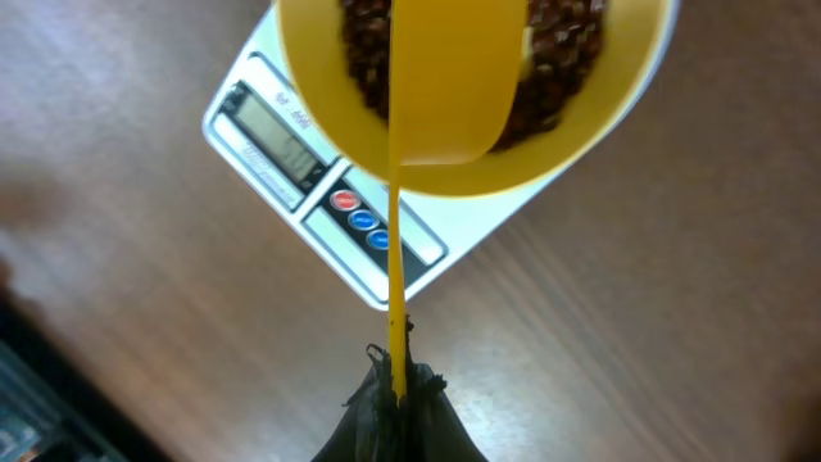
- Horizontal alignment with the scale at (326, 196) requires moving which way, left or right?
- Left.
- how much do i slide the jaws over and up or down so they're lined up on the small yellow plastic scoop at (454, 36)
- Right: 1.5 cm and up: 7.2 cm.
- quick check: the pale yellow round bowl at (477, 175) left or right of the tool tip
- Right.
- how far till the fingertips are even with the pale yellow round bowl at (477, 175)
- 7.9 cm.
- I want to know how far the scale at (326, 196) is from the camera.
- 22.6 cm.
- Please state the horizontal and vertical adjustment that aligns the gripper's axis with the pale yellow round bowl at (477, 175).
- Right: 2.6 cm and up: 2.5 cm.
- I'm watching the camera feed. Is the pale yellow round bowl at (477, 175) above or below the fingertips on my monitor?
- Above.
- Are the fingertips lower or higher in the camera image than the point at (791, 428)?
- Higher.
